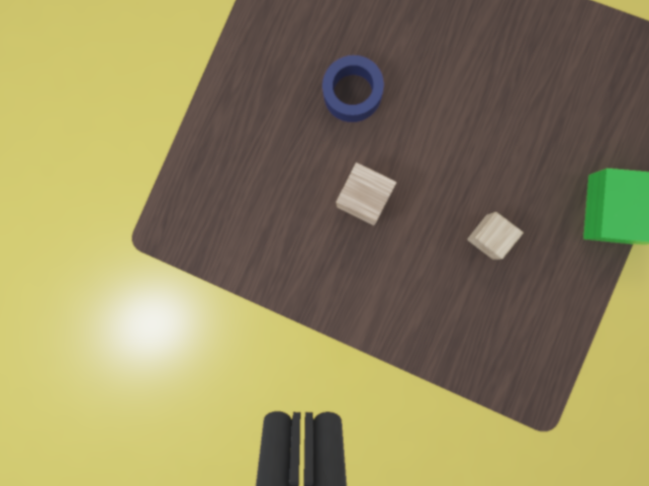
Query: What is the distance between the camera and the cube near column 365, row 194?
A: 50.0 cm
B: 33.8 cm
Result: B
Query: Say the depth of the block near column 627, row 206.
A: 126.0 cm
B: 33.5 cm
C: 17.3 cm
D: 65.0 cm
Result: B
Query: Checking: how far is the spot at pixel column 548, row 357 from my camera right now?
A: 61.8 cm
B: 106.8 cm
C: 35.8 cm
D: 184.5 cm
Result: C
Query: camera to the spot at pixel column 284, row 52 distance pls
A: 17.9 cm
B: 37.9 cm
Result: B
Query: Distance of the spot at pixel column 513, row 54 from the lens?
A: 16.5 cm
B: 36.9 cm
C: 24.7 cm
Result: B
